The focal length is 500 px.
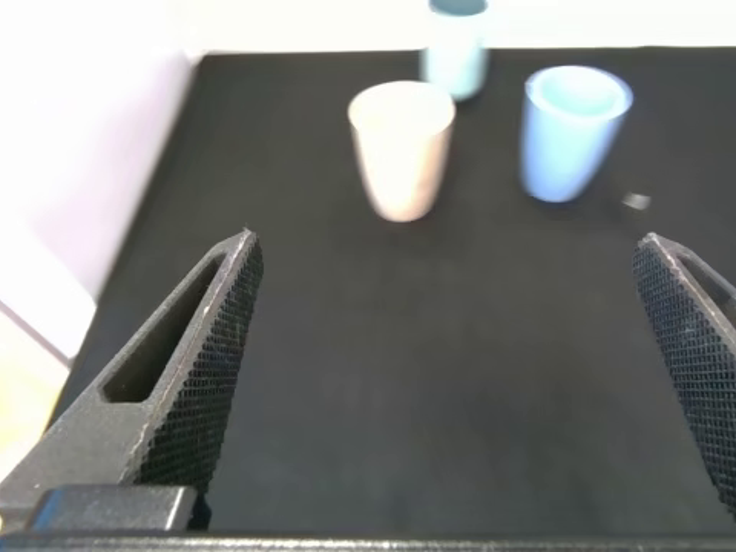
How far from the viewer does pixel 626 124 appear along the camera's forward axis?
20.60 inches

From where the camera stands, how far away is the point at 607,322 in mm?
376

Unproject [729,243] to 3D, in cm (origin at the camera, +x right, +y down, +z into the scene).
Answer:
(32.1, -2.9, 41.5)

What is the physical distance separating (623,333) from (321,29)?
0.52 metres

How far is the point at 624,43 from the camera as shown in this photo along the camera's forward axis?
2.061 feet

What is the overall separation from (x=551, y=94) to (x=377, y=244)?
0.20 meters

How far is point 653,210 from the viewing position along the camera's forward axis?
44.4 centimetres

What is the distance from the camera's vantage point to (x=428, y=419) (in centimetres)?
34.2

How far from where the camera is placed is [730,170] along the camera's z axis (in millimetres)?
470

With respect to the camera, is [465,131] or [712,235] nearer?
[712,235]

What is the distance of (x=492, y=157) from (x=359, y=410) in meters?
0.30

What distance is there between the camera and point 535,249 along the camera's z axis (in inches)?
16.81

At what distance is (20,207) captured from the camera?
37.5 cm

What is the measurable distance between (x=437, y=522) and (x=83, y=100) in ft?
1.47

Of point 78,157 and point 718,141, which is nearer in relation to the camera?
point 78,157

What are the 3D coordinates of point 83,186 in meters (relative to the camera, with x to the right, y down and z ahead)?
(-0.242, -0.077, 0.438)

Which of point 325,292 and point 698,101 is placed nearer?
point 325,292

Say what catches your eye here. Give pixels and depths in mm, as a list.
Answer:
- teal cup (456, 43): 505 mm
- beige cup (402, 149): 381 mm
- blue cup (574, 131): 387 mm
